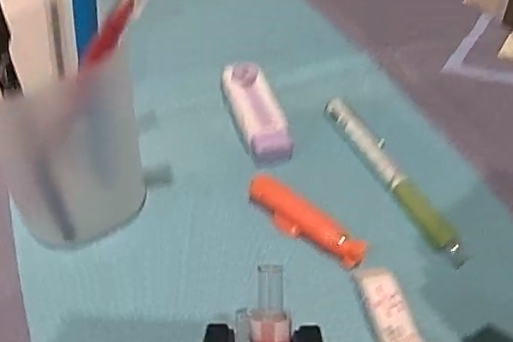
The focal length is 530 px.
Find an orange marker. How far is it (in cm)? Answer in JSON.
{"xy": [305, 219], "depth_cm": 25.2}
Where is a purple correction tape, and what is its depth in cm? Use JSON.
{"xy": [258, 110], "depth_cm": 29.8}
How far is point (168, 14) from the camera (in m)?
0.398
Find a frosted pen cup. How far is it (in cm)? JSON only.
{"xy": [68, 157], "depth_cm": 20.8}
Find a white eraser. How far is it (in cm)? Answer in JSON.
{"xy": [395, 327], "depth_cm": 21.4}
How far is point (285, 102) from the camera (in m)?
0.325
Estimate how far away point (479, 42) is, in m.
0.393
